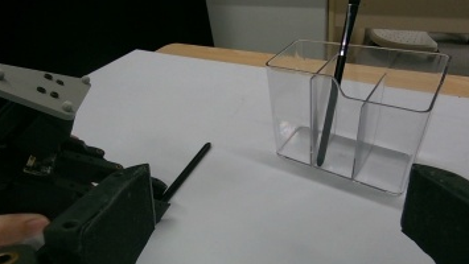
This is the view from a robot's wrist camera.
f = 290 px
Is the organizer at (385,94) narrow enough to fit in a gripper that opens to 10 inches? Yes.
Which way does the slim black pen at (326,131) need to move, left or right, to be horizontally centred in the photo? left
Considering the location of the slim black pen at (326,131), what displacement along the camera's left/right, up/down and forward/back would the organizer at (385,94) need to reach it? (in inches) Use signs: + is left and up and forward. (2.1, -1.3, -0.3)
